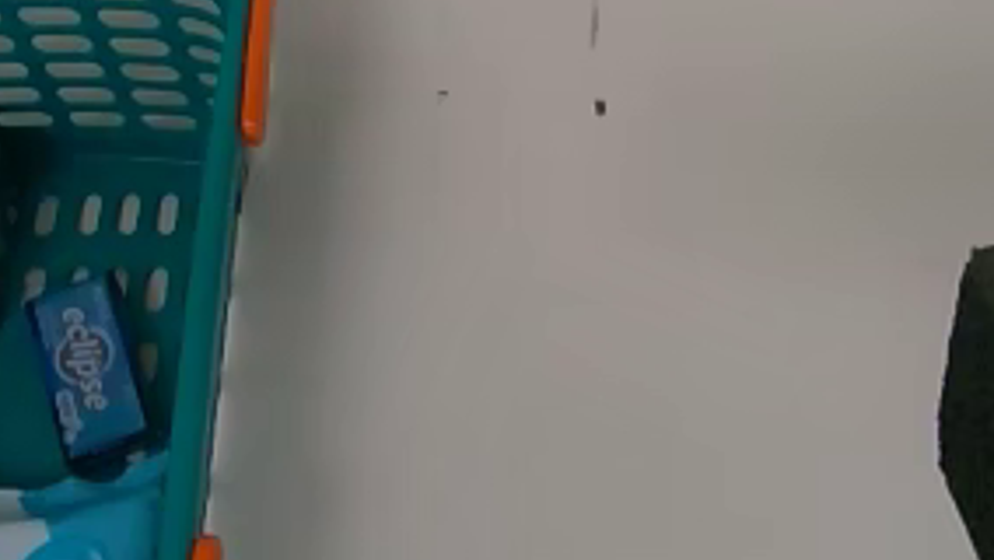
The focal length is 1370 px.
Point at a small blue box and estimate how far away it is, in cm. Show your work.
Position in the image: (78, 316)
Edge pixels: (67, 289), (116, 472)
Span in pixels = sqrt((116 - 67)^2 + (472 - 289)^2) = 189 px
True span: about 8.3 cm
Depth = focal length * true span / span in pixels = 1370 * 8.3 / 189 = 60.2 cm
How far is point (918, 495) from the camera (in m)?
0.44
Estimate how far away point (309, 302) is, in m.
0.47
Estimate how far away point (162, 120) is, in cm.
61.4
